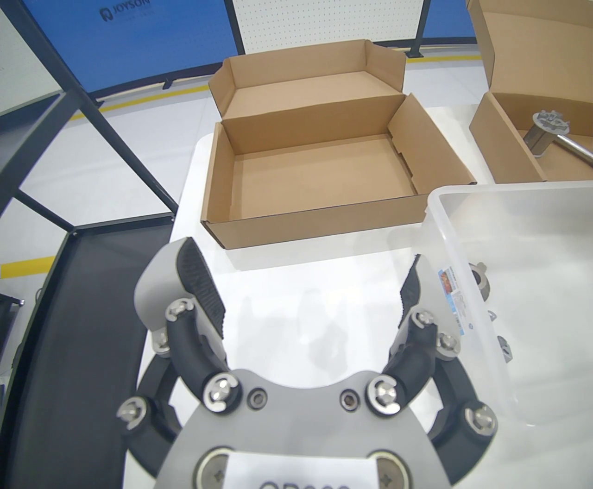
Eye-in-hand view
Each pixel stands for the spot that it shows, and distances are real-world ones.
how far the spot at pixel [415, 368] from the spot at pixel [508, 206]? As the crow flies, the spot at pixel [415, 368] to the spot at pixel [508, 206] is 25.2 centimeters.
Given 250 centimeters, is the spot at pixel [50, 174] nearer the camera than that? Yes.
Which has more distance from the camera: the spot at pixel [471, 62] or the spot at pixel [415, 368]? When the spot at pixel [415, 368] and the spot at pixel [471, 62] are compared by camera distance, the farther is the spot at pixel [471, 62].
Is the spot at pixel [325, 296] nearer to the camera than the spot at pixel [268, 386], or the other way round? Between the spot at pixel [325, 296] and the spot at pixel [268, 386], the nearer to the camera turns out to be the spot at pixel [268, 386].
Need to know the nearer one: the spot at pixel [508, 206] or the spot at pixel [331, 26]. Between the spot at pixel [508, 206] and the spot at pixel [331, 26], the one closer to the camera is the spot at pixel [508, 206].
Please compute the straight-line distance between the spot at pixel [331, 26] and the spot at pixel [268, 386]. Going straight from the spot at pixel [331, 26] to the spot at pixel [268, 386] covers 142.8 centimeters.
